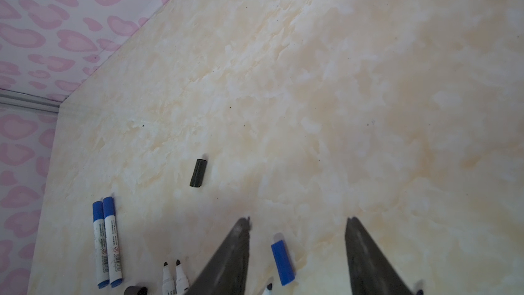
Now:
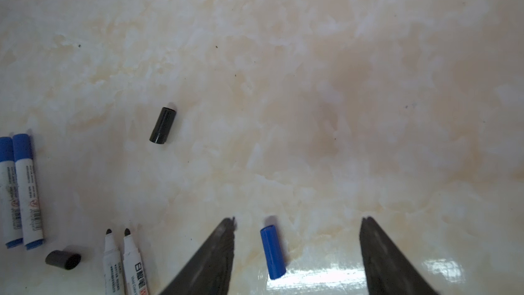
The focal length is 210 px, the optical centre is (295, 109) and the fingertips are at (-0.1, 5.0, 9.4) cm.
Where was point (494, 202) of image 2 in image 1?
[451, 191]
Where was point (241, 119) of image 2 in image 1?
[251, 157]
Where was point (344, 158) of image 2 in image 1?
[328, 174]
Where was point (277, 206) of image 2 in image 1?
[283, 224]
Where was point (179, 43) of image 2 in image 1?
[206, 110]
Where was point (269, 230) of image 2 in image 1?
[278, 244]
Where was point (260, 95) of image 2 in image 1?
[262, 137]
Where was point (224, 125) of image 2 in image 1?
[240, 164]
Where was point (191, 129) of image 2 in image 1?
[217, 172]
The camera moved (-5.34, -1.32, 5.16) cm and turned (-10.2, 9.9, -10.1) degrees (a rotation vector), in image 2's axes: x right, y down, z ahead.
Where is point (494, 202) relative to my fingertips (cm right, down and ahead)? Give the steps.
In image 1: (451, 191)
Lens distortion: small
With the camera's turn undone = (451, 191) rotated by (10.2, -9.9, 10.1) degrees = (383, 164)
Parallax in x = 383 - 494 = -111 px
Pixels from centre = 383 - 295 = 88 px
Depth = (focal length * move right - pixels from centre * move ahead) / parallax = (210 * (-5.34) - 88 * 5.16) / (-111) = (-1121.4 - 454.08) / (-111) = -1575.48 / (-111) = 14.2 cm
Right of the camera: about 13.4 cm
Down from the camera: about 5.8 cm
From the fingertips = (right, down, depth) - fingertips = (13.4, 5.8, 14.2) - (-0.1, 5.0, 9.4) = (13.5, 0.8, 4.8) cm
Between the fingers? no
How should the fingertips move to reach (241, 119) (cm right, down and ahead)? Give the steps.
In image 1: (251, 157)
Lens distortion: small
With the camera's turn undone = (251, 157) rotated by (10.2, -9.9, 10.1) degrees = (208, 109)
Parallax in x = 208 - 241 = -33 px
Pixels from centre = 208 - 295 = -87 px
Depth = (focal length * move right - pixels from centre * move ahead) / parallax = (210 * (-5.34) - (-87) * 5.16) / (-33) = (-1121.4 - (-448.92)) / (-33) = -672.48 / (-33) = 20.4 cm
Right of the camera = (x - centre x) * depth / focal length = (241 - 295) * 20.4 / 210 = -5.2 cm
Down from the camera = (y - centre y) * depth / focal length = (119 - 109) * 20.4 / 210 = 1.0 cm
From the fingertips = (right, down, depth) - fingertips = (-5.2, 1.0, 20.4) - (-0.1, 5.0, 9.4) = (-5.1, -4.0, 11.0) cm
Between the fingers? no
